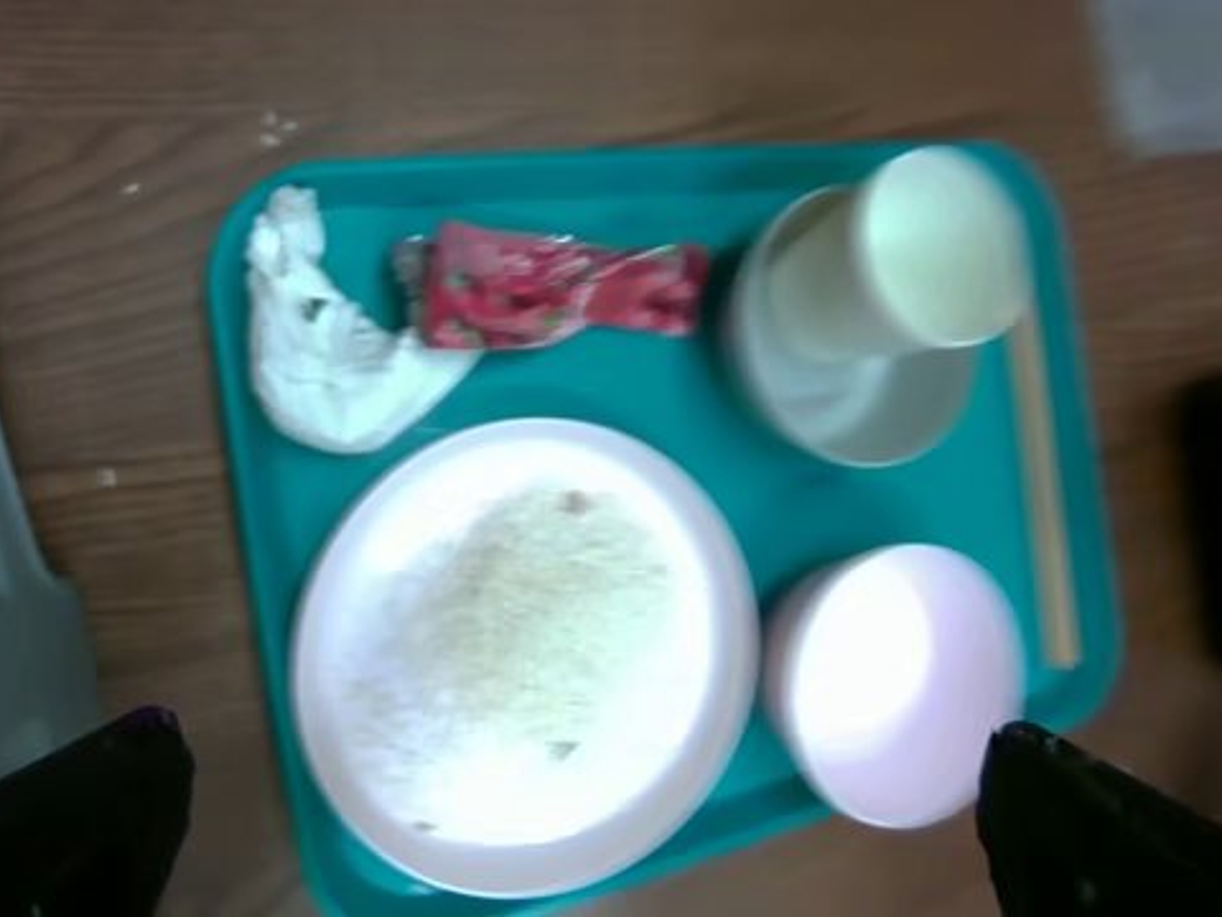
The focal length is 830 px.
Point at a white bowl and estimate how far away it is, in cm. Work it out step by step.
Pixel: (894, 645)
Edges: (893, 548), (893, 826)
Size in the image = 826 - 548 = 278 px
True size ≈ 11.9 cm
Distance = focal length × true size / size in the image = 830 × 11.9 / 278 = 35.5 cm
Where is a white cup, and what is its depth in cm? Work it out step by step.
Pixel: (899, 278)
Edges: (767, 271), (1024, 236)
Size in the image = √((1024 - 767)² + (271 - 236)²) = 259 px
True size ≈ 10.1 cm
Distance = focal length × true size / size in the image = 830 × 10.1 / 259 = 32.4 cm
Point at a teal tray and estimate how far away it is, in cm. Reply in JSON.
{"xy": [815, 510], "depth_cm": 39.4}
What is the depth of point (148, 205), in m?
0.304
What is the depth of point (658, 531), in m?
0.353
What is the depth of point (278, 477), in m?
0.312
